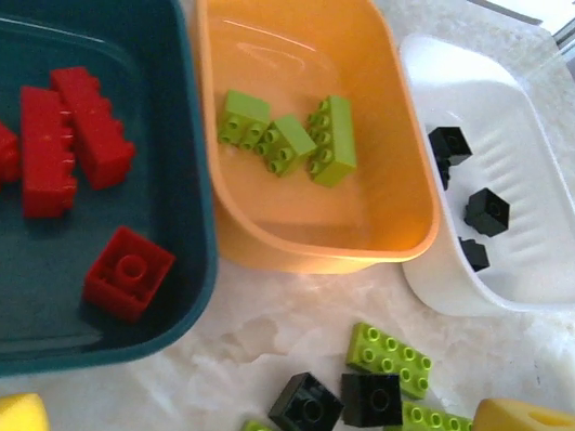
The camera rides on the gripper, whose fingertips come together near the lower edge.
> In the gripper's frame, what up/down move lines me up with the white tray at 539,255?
3.5 inches down
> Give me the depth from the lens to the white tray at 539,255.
~14.9 inches
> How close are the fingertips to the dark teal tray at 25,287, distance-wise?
~7.1 inches
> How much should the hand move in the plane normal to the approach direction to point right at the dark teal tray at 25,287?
4.9 inches left, then 1.5 inches down
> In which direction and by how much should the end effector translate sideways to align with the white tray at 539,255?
9.9 inches right
